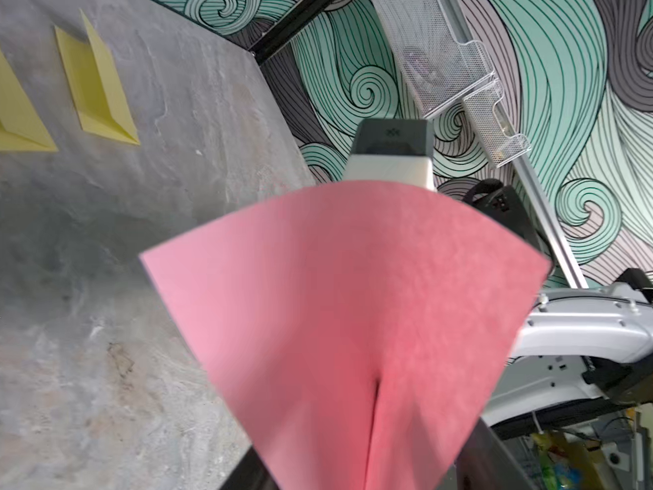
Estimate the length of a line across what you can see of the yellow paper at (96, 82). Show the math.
Physical size ≈ 5.3 cm
Edges: (71, 91), (117, 76)
Apparent size = √((117 − 71)² + (91 − 76)²) = 48 px
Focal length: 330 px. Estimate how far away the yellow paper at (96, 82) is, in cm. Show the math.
Distance = focal length × physical size ÷ apparent size = 330 × 5.3 ÷ 48 = 36.4 cm
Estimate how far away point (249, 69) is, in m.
0.715
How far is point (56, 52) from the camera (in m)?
0.350
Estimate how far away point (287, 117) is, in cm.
83.2
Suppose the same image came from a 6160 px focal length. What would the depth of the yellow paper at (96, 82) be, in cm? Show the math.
Distance = focal length × physical size ÷ apparent size = 6160 × 5.3 ÷ 48 = 680.2 cm
